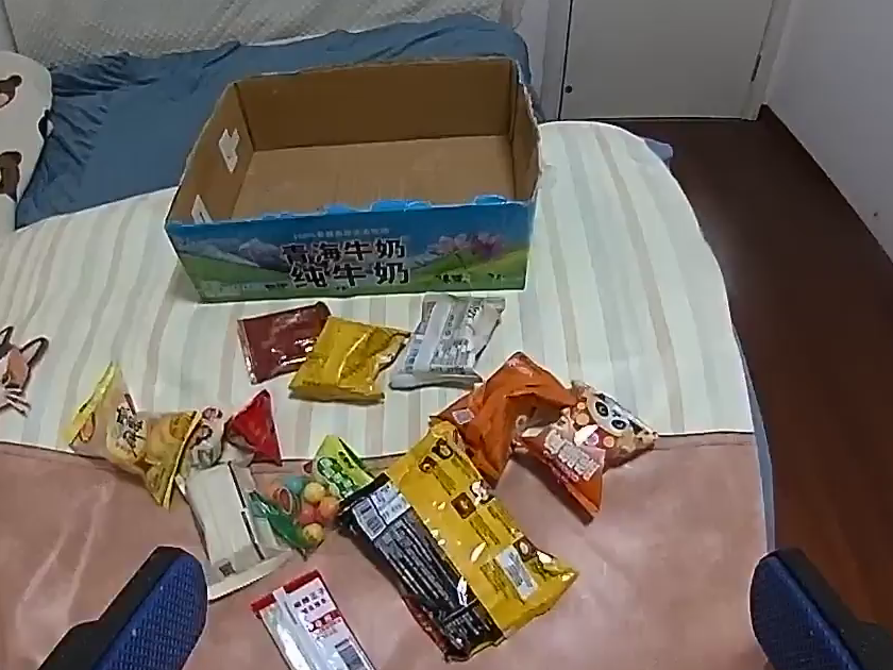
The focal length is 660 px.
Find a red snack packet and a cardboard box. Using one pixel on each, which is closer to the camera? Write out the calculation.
Red snack packet: at (591, 436), depth: about 50.6 cm
Cardboard box: at (361, 177), depth: about 71.1 cm
Depths: 50.6 < 71.1
Closer to the camera: red snack packet
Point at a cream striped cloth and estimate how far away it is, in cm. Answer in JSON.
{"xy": [621, 306], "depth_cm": 60.8}
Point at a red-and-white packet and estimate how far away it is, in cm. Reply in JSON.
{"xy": [302, 618], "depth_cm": 46.4}
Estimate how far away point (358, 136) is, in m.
0.724
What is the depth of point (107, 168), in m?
1.292
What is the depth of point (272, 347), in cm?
58.1
